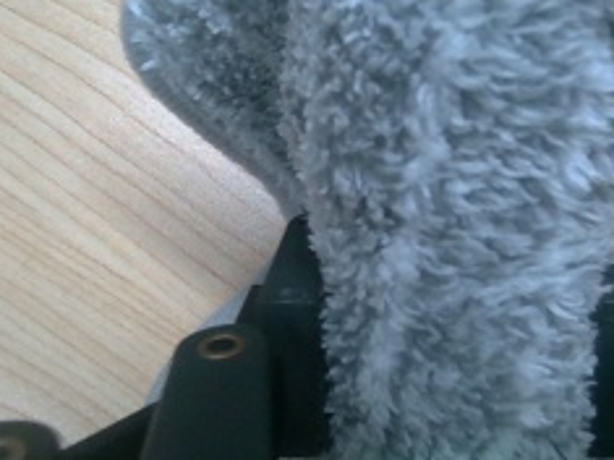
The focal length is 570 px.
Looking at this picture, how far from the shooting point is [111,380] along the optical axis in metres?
0.139

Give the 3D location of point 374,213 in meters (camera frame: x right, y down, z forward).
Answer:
(0.008, -0.002, 0.066)

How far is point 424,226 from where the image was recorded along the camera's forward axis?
0.209ft

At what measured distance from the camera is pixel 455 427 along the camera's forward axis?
2.74 inches

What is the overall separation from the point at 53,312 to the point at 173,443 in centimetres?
10.1

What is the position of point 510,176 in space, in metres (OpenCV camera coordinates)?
(0.023, -0.006, 0.061)

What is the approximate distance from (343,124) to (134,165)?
105 mm

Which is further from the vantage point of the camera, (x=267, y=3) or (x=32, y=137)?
(x=32, y=137)

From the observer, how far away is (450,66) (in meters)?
0.058

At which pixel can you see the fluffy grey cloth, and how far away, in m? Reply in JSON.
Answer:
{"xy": [455, 168], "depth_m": 0.061}

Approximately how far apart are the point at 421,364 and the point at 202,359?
0.087 feet

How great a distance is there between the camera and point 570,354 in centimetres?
6.7

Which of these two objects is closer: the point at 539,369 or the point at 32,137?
the point at 539,369

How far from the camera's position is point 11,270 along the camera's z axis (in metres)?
0.151

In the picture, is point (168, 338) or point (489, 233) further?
point (168, 338)

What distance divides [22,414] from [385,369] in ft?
0.341

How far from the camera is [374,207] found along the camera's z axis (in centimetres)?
6.5

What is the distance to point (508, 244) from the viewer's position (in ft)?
0.206
